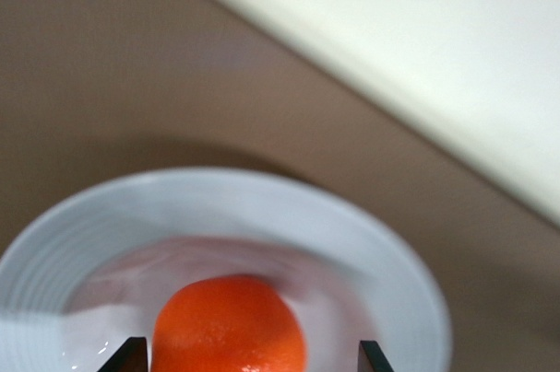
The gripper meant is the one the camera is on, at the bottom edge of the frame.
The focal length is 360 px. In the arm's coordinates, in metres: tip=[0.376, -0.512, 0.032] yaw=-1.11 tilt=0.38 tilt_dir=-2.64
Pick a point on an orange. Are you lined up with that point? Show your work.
Orange: at (228, 354)
Spot straight below the gripper: (253, 359)
Offset right in the image ≈ -0.008 m
Offset up in the image ≈ 0.022 m
Image right, in the arm's axes = (cos(yaw), sin(yaw)) = (cos(-1.11), sin(-1.11)) = (0.445, -0.896)
Image up, in the arm's axes = (-sin(yaw), cos(yaw)) = (0.896, 0.445)
Move = offset right × image right + offset up × image up = -0.008 × (0.445, -0.896) + 0.022 × (0.896, 0.445) = (0.016, 0.017) m
New position = tip + move = (0.376, -0.512) + (0.016, 0.017) = (0.392, -0.495) m
Distance to move = √(0.016² + 0.017²) = 0.023 m
Lined up (within 0.02 m)? 0.023 ≥ 0.02, so no
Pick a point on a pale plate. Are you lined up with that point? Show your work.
Pale plate: at (255, 198)
Spot straight below the gripper: (253, 359)
Offset right in the image ≈ 0.003 m
Offset up in the image ≈ 0.074 m
Image right, in the arm's axes = (cos(yaw), sin(yaw)) = (cos(-1.11), sin(-1.11)) = (0.445, -0.896)
Image up, in the arm's axes = (-sin(yaw), cos(yaw)) = (0.896, 0.445)
Move = offset right × image right + offset up × image up = 0.003 × (0.445, -0.896) + 0.074 × (0.896, 0.445) = (0.068, 0.030) m
New position = tip + move = (0.376, -0.512) + (0.068, 0.030) = (0.444, -0.482) m
Distance to move = √(0.068² + 0.030²) = 0.074 m
Lined up (within 0.02 m)? 0.074 ≥ 0.02, so no
